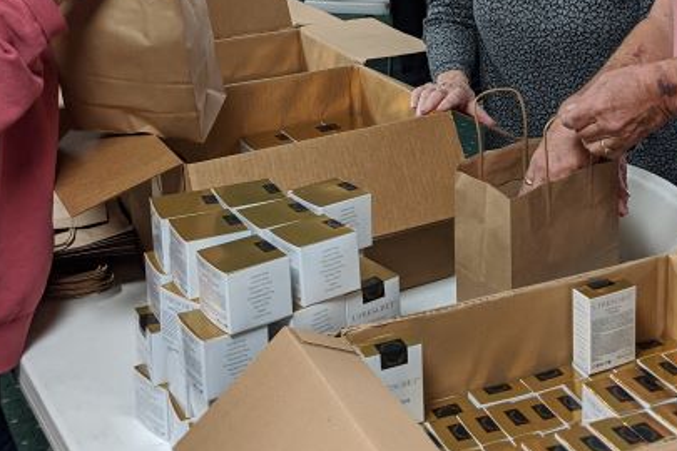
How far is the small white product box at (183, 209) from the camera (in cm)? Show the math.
Edges: (217, 197), (160, 270)
Real span ≈ 11.3 cm
Span in pixels = √((217 - 160)² + (270 - 197)²) = 93 px
Focal length ≈ 1110 px
Depth = focal length × real span / span in pixels = 1110 × 11.3 / 93 = 134.9 cm
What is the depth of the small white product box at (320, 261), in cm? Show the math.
Edges: (307, 216), (335, 300)
Real span ≈ 9.8 cm
Span in pixels = √((335 - 307)² + (300 - 216)²) = 89 px
Depth = focal length × real span / span in pixels = 1110 × 9.8 / 89 = 122.2 cm
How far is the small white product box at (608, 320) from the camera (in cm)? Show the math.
Edges: (602, 276), (602, 372)
Real span ≈ 10.8 cm
Span in pixels = 372 - 276 = 96 px
Depth = focal length × real span / span in pixels = 1110 × 10.8 / 96 = 124.9 cm
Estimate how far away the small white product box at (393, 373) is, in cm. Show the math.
Edges: (363, 343), (422, 421)
Real span ≈ 10.0 cm
Span in pixels = √((422 - 363)² + (421 - 343)²) = 98 px
Depth = focal length × real span / span in pixels = 1110 × 10.0 / 98 = 113.3 cm
